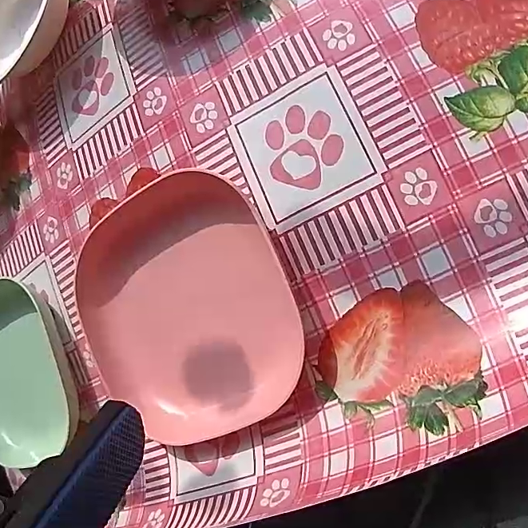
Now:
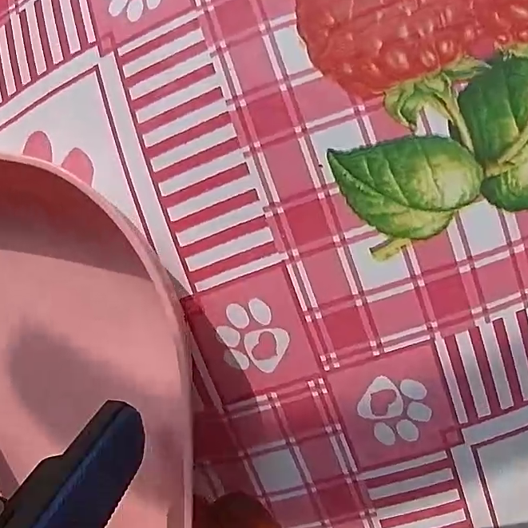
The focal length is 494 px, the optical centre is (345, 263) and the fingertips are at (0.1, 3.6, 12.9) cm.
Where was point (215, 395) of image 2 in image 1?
[401, 222]
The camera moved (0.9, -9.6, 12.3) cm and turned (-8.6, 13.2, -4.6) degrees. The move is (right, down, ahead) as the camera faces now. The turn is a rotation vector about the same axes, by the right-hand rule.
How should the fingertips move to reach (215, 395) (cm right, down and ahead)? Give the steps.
Same point in image 1: (401, 222)
Lens distortion: small
Corrected for the turn = (401, 222) rotated by (8.6, -13.2, 4.6) degrees = (293, 146)
Disparity in y = 146 - 395 = -249 px
Pixels from centre = 146 - 263 = -117 px
Depth = (focal length * move down - pixels from centre * move ahead) / disparity = (494 * (-9.6) - (-117) * 12.3) / (-249) = (-4742.4 - (-1439.1)) / (-249) = -3303.3 / (-249) = 13.3 cm
Right of the camera: about -3.7 cm
Down from the camera: about 3.8 cm
Offset = (right, down, depth) - fingertips = (-3.7, 3.8, 13.3) - (0.1, 3.6, 12.9) = (-3.8, 0.2, 0.4) cm
Between the fingers? maybe
